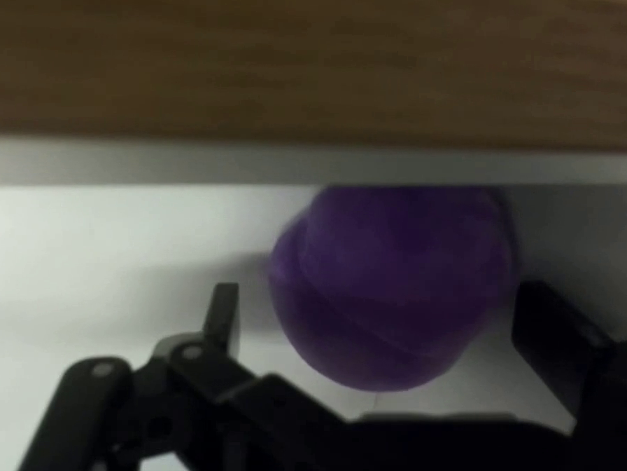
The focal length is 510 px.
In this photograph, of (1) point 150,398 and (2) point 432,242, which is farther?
(2) point 432,242

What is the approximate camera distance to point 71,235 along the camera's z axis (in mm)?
158

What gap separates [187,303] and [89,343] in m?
0.04

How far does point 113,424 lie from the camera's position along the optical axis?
0.10 metres

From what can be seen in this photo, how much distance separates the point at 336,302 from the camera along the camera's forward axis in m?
0.15

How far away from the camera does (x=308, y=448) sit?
81 millimetres

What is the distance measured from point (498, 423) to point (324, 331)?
2.49 inches

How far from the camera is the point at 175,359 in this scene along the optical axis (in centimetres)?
11.1

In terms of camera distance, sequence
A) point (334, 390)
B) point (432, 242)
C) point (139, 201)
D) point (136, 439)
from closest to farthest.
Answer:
point (136, 439) → point (432, 242) → point (139, 201) → point (334, 390)

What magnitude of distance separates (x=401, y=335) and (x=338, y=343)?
0.02 metres

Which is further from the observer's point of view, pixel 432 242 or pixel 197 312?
pixel 197 312

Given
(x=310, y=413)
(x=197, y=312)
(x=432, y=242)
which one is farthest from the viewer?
(x=197, y=312)

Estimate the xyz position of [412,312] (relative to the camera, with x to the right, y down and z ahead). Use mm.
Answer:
(27, 21, 143)

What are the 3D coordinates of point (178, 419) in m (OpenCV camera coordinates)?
(-0.030, 0.041, 0.113)

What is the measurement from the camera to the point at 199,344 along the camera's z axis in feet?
0.38

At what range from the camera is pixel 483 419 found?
99 mm

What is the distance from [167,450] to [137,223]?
0.08m

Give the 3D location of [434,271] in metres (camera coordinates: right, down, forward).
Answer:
(0.032, 0.010, 0.140)

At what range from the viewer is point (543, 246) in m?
0.16

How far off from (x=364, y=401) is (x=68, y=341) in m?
0.14

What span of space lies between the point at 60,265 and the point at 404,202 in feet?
0.36

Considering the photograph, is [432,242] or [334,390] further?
[334,390]

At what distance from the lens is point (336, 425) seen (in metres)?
0.09
